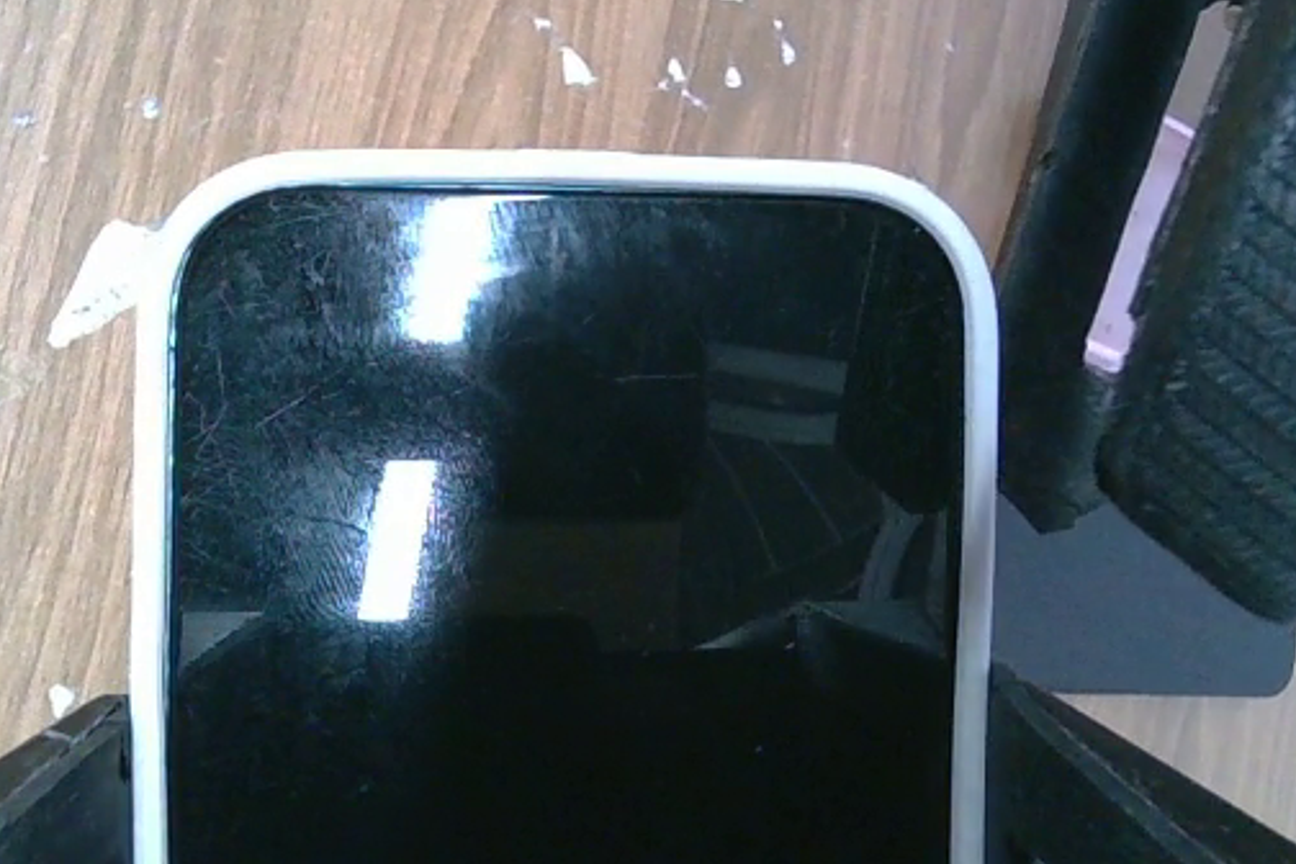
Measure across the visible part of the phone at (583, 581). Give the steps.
Real span ≈ 7.3 cm
Edges: (137, 581), (988, 581)
Span in pixels = 988 - 137 = 851 px
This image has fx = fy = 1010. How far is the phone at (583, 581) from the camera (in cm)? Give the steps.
Depth = focal length * real span / span in pixels = 1010 * 7.3 / 851 = 8.7 cm
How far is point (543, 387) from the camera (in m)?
0.09
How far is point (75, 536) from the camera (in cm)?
18.2
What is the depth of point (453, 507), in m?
0.09
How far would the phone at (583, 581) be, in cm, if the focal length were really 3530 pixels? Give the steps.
Depth = focal length * real span / span in pixels = 3530 * 7.3 / 851 = 30.3 cm
